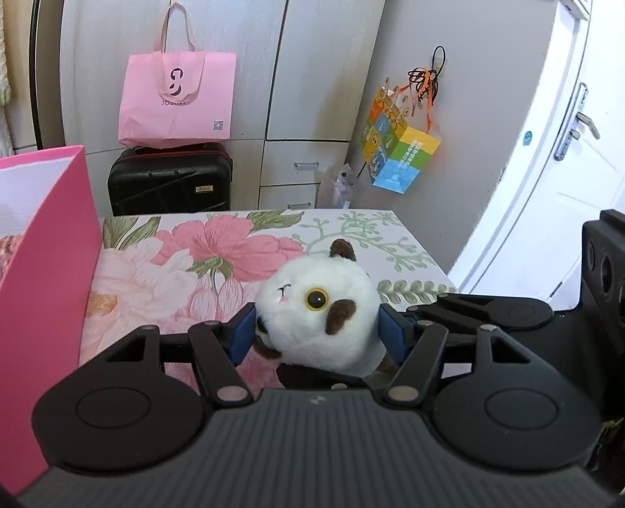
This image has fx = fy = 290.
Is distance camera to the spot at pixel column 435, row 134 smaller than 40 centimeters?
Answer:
No
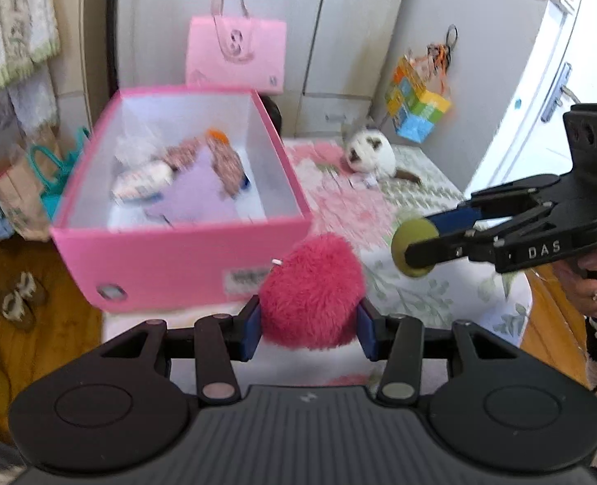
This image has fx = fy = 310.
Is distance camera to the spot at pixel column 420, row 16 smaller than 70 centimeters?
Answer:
No
